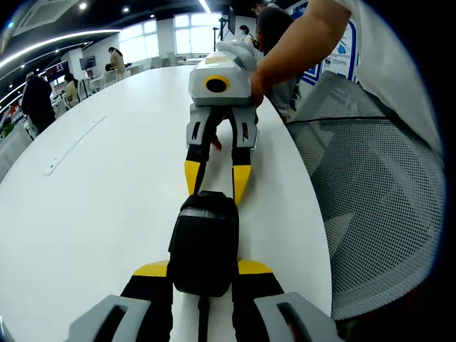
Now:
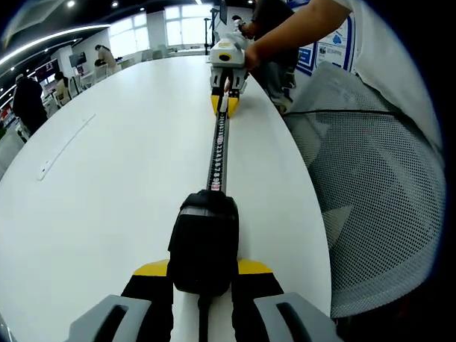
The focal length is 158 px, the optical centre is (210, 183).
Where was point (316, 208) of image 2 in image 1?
[317, 212]
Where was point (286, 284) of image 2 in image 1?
[286, 284]
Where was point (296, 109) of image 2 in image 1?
[300, 118]
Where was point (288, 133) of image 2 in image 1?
[291, 141]
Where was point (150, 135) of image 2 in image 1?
[158, 139]
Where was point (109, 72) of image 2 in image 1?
[118, 77]
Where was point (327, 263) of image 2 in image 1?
[327, 265]
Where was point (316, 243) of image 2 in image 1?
[317, 246]
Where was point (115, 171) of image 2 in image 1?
[123, 171]
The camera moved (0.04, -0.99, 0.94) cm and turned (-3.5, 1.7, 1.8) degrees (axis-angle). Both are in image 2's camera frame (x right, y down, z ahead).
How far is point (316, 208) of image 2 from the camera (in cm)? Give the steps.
Match in image 1: (317, 212)
Lens distortion: too large to triangulate
Estimated depth ≈ 19.2 cm
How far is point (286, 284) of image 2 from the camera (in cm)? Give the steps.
Match in image 1: (286, 284)
Lens distortion: too large to triangulate
Estimated depth ≈ 13.4 cm
